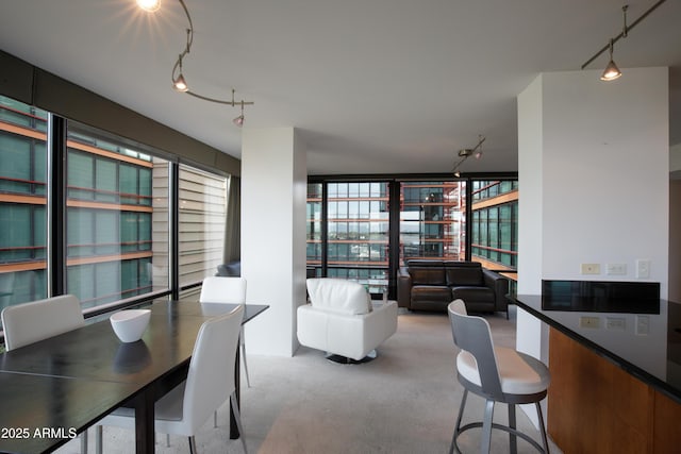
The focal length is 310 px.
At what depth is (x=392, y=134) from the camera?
3.80m

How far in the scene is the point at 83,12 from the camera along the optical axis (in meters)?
1.67

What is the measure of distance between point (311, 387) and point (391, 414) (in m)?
0.76

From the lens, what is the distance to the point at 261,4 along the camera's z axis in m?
1.62

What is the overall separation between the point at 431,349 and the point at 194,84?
3.67 metres

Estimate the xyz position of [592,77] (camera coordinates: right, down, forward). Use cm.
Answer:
(181, -108, 224)

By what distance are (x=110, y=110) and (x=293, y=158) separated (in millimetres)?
1725

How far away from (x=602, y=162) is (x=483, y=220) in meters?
3.97

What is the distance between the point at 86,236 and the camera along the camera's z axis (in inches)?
113

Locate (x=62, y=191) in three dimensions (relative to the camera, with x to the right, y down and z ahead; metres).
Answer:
(-2.29, -0.29, 2.56)

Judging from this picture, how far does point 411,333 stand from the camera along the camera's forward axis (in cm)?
431

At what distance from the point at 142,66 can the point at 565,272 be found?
3.39m

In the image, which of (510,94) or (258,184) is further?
(258,184)

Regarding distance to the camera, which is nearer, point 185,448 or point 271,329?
point 185,448

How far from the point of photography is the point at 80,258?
2809 mm

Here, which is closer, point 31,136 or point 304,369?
point 31,136

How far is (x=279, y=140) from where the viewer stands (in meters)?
3.54

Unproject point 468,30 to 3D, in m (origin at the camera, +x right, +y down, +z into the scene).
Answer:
(0.74, -1.14, 1.80)

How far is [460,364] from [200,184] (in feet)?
13.8

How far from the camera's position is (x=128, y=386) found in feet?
3.89

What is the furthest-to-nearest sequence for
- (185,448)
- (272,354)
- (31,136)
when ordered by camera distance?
(272,354) > (31,136) > (185,448)

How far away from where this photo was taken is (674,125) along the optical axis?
134 inches

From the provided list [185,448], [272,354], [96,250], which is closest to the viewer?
[185,448]
